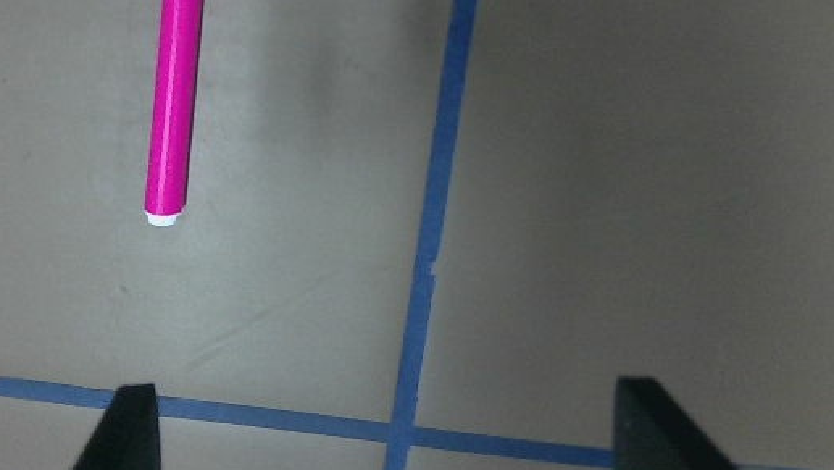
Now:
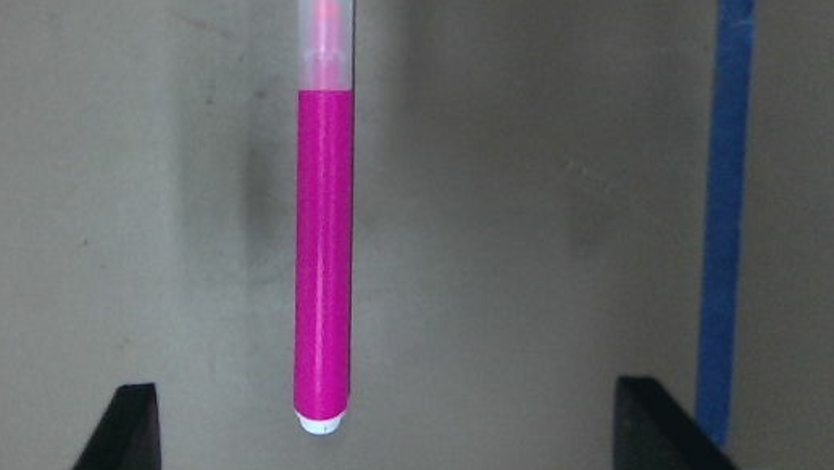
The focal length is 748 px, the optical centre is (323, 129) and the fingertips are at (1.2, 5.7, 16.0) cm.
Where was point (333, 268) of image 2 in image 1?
[178, 110]
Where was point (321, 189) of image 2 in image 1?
[174, 56]
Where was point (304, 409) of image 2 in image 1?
[150, 208]
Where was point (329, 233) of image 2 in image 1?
[177, 86]
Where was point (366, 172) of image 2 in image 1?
[209, 50]
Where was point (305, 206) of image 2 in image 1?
[162, 66]
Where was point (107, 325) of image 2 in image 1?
[15, 141]
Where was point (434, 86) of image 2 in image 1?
out of view
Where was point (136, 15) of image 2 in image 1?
out of view
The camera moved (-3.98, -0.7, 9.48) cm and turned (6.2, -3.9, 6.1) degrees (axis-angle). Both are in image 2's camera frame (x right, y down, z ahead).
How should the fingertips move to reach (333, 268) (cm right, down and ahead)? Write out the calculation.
In image 1: (178, 110)
Lens distortion: small
Corrected for the turn = (178, 110) rotated by (-6.2, 3.9, -6.1) degrees = (233, 203)
Parallax in x = 233 - 333 = -100 px
Pixels from centre = 233 - 323 = -90 px
Depth = (focal length * move right - pixels from centre * move ahead) / parallax = (748 * (-3.98) - (-90) * 9.48) / (-100) = (-2977.04 - (-853.2)) / (-100) = -2123.84 / (-100) = 21.2 cm
Right of the camera = (x - centre x) * depth / focal length = (333 - 323) * 21.2 / 748 = 0.3 cm
Down from the camera = (y - centre y) * depth / focal length = (268 - 129) * 21.2 / 748 = 3.9 cm
From the fingertips = (right, down, depth) - fingertips = (0.3, 3.9, 21.2) - (1.2, 5.7, 16.0) = (-0.9, -1.8, 5.2) cm
Between the fingers? no
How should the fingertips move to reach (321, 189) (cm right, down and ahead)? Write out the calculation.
In image 1: (174, 56)
Lens distortion: small
Corrected for the turn = (174, 56) rotated by (-6.2, 3.9, -6.1) degrees = (224, 151)
Parallax in x = 224 - 321 = -97 px
Pixels from centre = 224 - 323 = -99 px
Depth = (focal length * move right - pixels from centre * move ahead) / parallax = (748 * (-3.98) - (-99) * 9.48) / (-97) = (-2977.04 - (-938.52)) / (-97) = -2038.52 / (-97) = 21.0 cm
Right of the camera = (x - centre x) * depth / focal length = (321 - 323) * 21.0 / 748 = -0.1 cm
Down from the camera = (y - centre y) * depth / focal length = (189 - 129) * 21.0 / 748 = 1.7 cm
From the fingertips = (right, down, depth) - fingertips = (-0.1, 1.7, 21.0) - (1.2, 5.7, 16.0) = (-1.3, -4.0, 5.0) cm
Between the fingers? no
